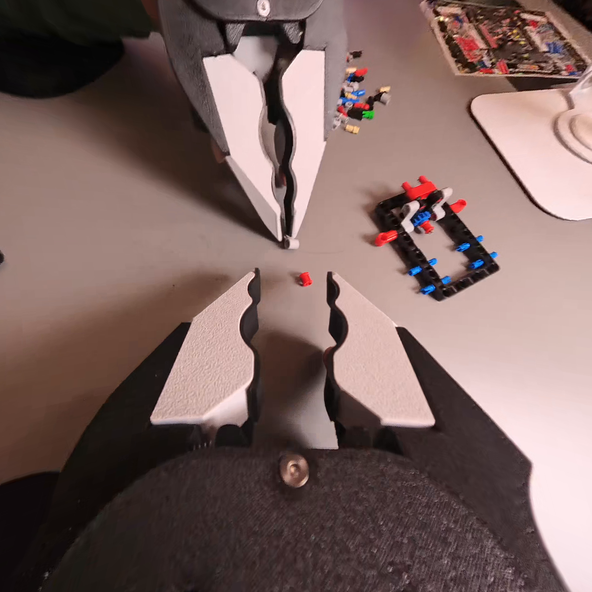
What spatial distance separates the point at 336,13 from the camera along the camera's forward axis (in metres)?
0.125

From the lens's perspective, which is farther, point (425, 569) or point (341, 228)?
point (341, 228)

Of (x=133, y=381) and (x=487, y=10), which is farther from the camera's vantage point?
(x=487, y=10)

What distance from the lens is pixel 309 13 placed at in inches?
4.66

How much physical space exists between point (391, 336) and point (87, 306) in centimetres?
18.2

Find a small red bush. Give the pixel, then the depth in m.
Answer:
(304, 278), 0.170 m

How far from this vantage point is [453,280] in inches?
7.29

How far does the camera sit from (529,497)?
0.131 metres

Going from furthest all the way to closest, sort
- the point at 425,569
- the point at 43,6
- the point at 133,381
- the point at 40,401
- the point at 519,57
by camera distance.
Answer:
the point at 519,57 → the point at 43,6 → the point at 40,401 → the point at 133,381 → the point at 425,569

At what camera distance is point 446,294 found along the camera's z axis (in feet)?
0.575

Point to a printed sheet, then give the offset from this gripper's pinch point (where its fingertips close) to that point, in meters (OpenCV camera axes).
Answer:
(503, 41), offset (0.270, -0.317, 0.171)

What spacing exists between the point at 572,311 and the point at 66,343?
0.344m

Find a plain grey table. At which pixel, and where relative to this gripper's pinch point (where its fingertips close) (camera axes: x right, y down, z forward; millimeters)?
(96, 224), offset (-146, -38, 29)

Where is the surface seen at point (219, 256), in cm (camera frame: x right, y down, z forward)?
(-5.5, -2.9, 17.9)

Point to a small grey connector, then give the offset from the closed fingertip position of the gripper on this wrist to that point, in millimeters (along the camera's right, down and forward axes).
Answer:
(292, 242), offset (-3, -24, 25)

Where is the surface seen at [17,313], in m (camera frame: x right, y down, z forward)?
(-0.173, 0.011, 0.154)

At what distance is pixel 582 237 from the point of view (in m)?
0.210

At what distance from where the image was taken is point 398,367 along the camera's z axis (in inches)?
3.01

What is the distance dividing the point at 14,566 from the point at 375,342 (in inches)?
6.61

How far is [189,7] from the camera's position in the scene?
0.107 metres

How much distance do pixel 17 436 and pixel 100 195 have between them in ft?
0.536
